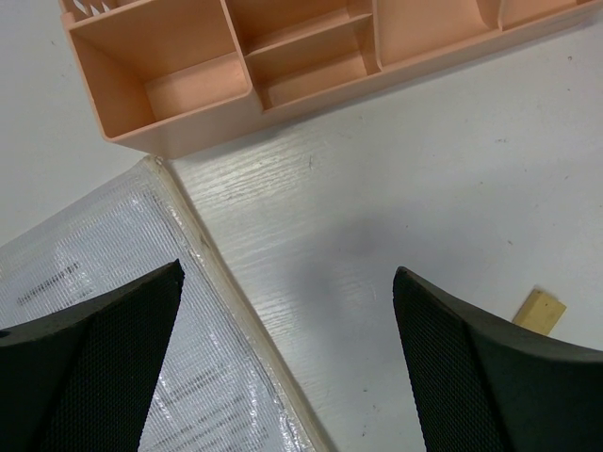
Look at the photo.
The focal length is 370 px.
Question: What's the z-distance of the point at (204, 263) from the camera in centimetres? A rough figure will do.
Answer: 28

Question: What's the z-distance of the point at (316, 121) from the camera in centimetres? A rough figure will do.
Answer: 28

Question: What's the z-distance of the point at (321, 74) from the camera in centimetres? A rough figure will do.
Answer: 26

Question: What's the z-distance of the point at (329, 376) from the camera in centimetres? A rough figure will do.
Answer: 29

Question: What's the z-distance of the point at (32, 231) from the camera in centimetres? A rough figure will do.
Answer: 28

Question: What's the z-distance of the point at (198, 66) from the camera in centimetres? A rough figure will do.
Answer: 27

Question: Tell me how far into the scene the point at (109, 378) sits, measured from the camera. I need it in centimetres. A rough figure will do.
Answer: 10

